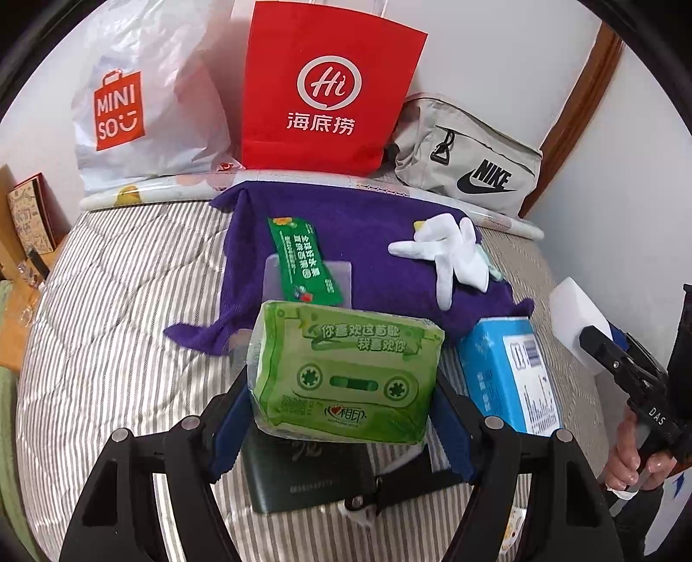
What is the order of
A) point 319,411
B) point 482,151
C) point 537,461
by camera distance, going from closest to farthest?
point 537,461, point 319,411, point 482,151

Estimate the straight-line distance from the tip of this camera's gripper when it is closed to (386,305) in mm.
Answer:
156

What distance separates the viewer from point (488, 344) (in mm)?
226

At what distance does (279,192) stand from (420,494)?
1.175 feet

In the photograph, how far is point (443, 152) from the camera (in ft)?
1.21

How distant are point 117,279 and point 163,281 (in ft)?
0.22

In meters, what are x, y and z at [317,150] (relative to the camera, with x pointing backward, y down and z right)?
(-0.354, -0.226, -0.036)

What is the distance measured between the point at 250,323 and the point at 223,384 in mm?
62

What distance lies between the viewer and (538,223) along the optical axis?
1.910 ft

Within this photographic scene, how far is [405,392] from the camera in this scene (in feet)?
0.30

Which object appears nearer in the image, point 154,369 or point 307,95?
point 154,369

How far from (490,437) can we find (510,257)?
0.47 meters

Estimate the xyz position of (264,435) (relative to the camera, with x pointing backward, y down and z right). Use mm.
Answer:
(-138, 80, -46)

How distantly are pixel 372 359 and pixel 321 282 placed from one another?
176 millimetres

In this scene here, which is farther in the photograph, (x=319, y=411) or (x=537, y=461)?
(x=319, y=411)

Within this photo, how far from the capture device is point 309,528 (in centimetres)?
15.4

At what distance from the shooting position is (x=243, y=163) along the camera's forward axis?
0.35 m

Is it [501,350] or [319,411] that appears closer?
[319,411]

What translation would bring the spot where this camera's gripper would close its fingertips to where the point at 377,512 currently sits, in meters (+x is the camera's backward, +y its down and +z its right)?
(-0.028, 0.132, 0.029)

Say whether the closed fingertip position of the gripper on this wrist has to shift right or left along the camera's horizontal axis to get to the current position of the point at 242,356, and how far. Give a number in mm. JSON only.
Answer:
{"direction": "left", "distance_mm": 64}

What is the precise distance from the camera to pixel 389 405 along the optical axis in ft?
0.30

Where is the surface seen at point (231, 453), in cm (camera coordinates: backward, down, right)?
(-7.1, 5.0, -3.6)

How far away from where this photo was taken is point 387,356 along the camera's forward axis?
0.09 metres

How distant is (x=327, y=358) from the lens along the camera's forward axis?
3.59 inches

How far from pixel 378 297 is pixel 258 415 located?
0.21m

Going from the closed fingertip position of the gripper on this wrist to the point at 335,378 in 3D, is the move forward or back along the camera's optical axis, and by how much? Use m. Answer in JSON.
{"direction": "back", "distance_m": 0.040}

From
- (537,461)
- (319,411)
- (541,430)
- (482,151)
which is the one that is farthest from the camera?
(482,151)
